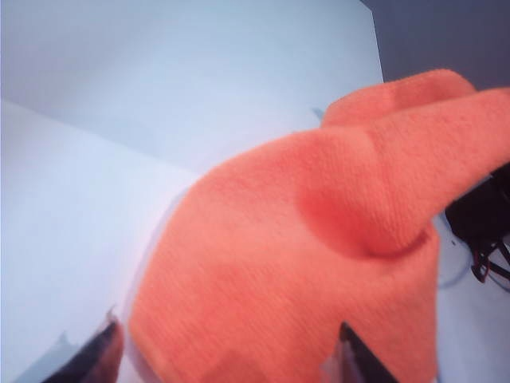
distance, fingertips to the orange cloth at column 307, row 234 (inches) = 4
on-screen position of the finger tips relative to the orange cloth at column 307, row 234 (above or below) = below
